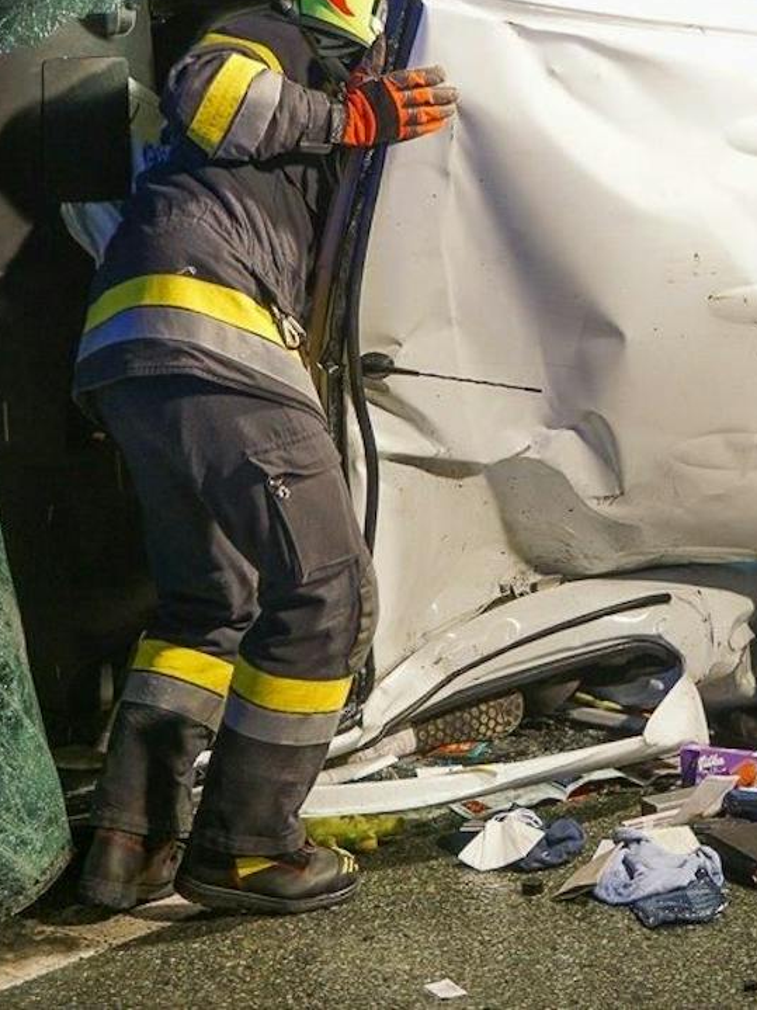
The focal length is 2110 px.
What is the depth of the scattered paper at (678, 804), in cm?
384.0
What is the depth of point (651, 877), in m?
3.459
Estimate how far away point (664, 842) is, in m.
3.602
